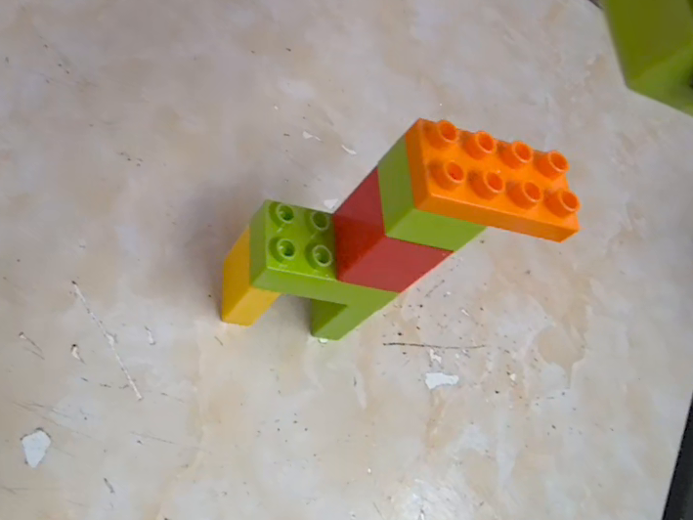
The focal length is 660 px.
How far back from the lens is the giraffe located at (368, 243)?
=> Around 0.263 m.
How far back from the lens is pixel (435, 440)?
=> Around 0.343 m.
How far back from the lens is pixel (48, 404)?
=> Around 0.254 m.
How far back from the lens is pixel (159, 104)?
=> Around 0.346 m.
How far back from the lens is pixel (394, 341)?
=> Around 0.356 m.
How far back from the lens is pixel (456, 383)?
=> Around 0.365 m.
